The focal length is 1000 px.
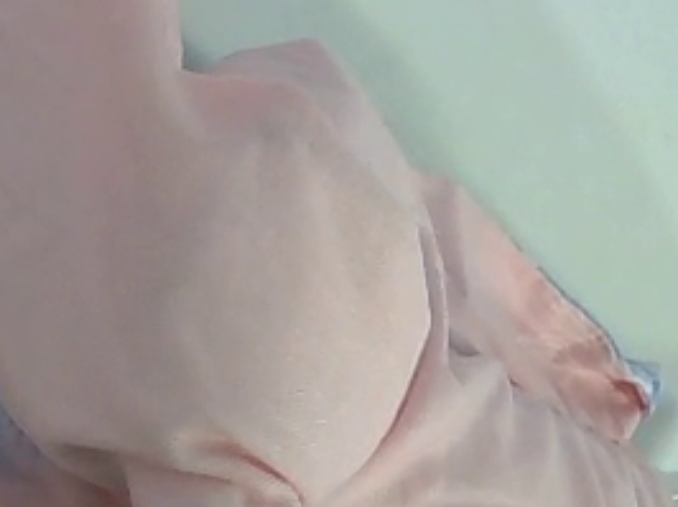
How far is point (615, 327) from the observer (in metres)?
0.608

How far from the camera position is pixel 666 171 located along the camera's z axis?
597mm

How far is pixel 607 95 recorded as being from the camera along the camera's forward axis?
54.1 cm

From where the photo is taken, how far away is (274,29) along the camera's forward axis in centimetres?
38.6

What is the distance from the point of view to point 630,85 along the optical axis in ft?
1.810

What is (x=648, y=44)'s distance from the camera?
0.553 m

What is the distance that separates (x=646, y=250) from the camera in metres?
0.607

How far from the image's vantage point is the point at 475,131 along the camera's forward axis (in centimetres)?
47.9

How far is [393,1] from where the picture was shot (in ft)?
1.393
